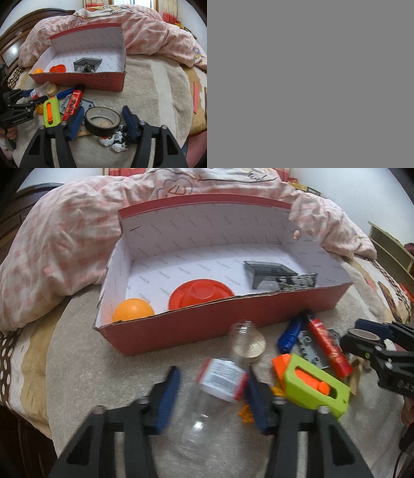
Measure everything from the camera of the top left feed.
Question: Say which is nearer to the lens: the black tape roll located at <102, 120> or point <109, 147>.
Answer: point <109, 147>

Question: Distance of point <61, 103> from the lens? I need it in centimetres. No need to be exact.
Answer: 15

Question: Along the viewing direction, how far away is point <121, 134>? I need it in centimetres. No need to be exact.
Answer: 9

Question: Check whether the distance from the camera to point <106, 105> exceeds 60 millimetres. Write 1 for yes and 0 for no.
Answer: 1

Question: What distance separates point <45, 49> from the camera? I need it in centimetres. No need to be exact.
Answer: 27

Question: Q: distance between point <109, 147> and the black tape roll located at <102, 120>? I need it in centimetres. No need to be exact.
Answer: 4

